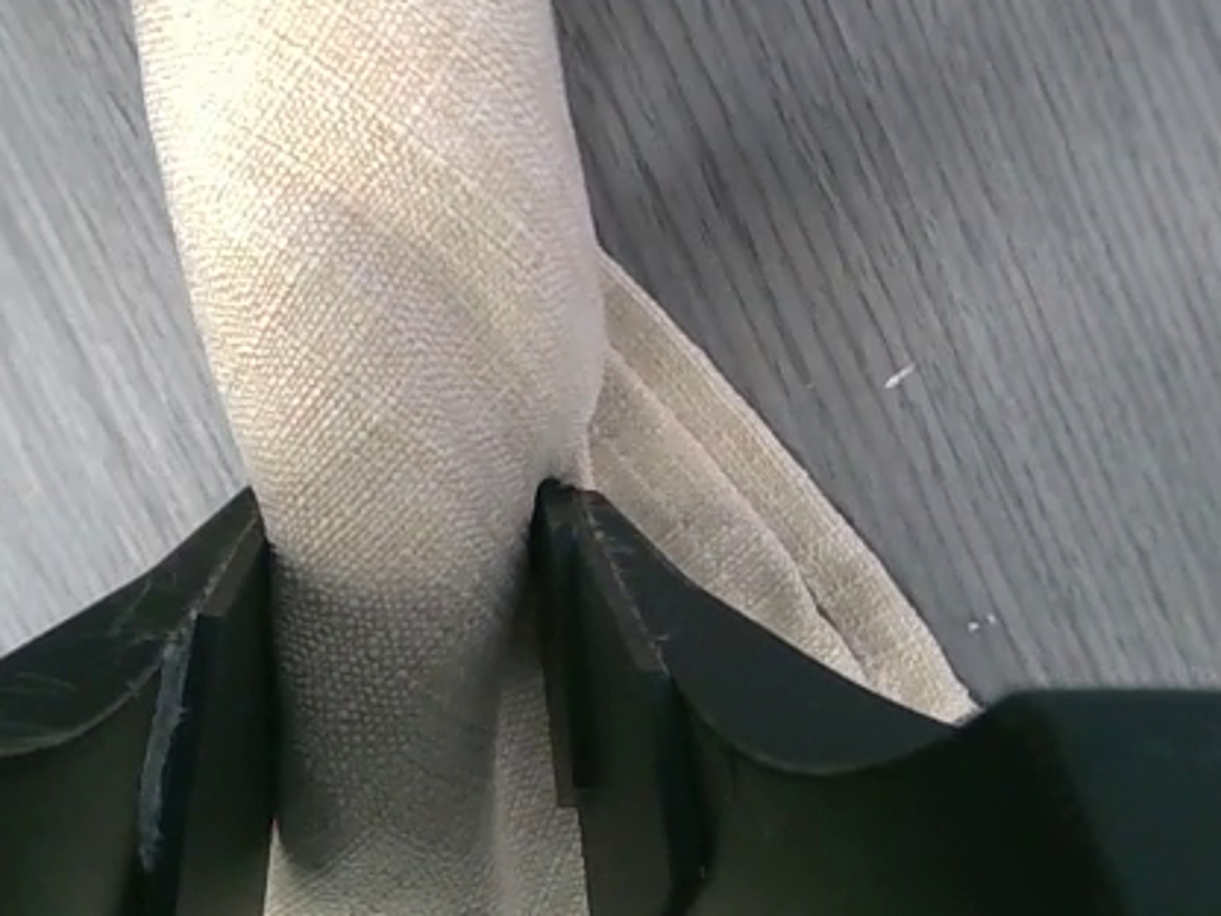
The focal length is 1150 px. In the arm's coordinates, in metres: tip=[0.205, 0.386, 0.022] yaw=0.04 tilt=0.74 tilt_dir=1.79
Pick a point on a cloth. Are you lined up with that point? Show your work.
Cloth: at (427, 339)
Spot straight below the gripper: (426, 521)
Error right in the image ≈ 0.005 m
Error up in the image ≈ 0.027 m
Image right, in the arm's axes = (cos(yaw), sin(yaw)) = (cos(0.04), sin(0.04)) = (0.999, 0.040)
Image up, in the arm's axes = (-sin(yaw), cos(yaw)) = (-0.040, 0.999)
Move = error right · image right + error up · image up = 0.005 · (0.999, 0.040) + 0.027 · (-0.040, 0.999) = (0.004, 0.027) m
New position = tip + move = (0.205, 0.386) + (0.004, 0.027) = (0.209, 0.413) m
Distance to move = √(0.004² + 0.027²) = 0.027 m
Lined up (within 0.02 m)? 0.027 ≥ 0.02, so no
